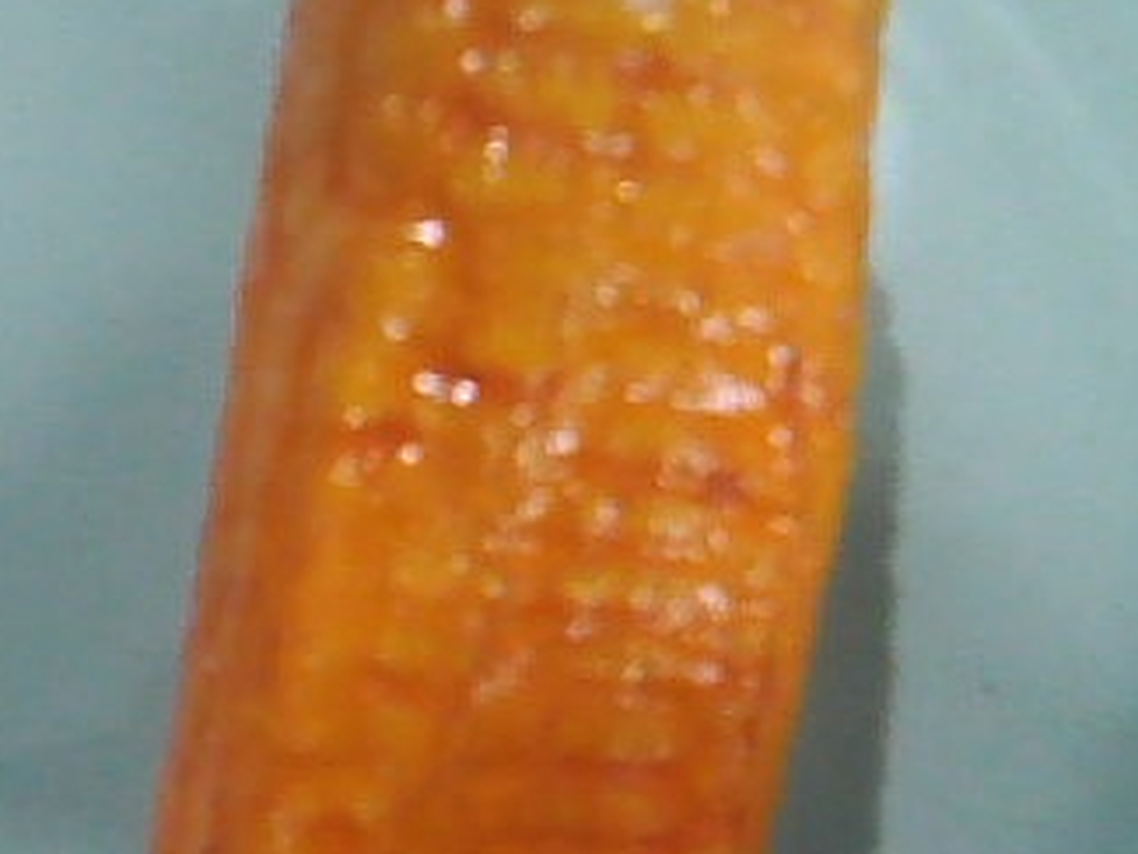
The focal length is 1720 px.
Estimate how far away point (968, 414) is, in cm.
14.3
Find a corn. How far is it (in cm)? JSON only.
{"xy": [551, 341], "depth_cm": 9.8}
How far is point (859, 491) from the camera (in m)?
0.15
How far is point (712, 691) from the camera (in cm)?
10.2
